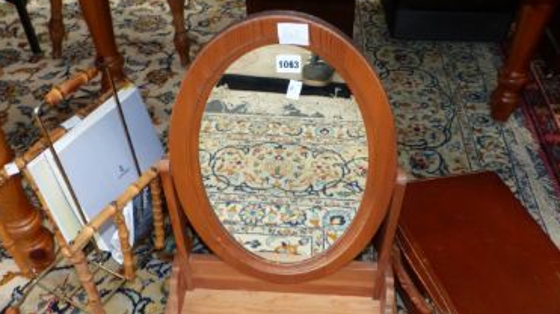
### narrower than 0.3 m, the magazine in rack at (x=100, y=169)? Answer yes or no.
yes

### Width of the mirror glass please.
0.26 m

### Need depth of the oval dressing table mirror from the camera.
1.28 m

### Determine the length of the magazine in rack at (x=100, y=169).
0.29 m

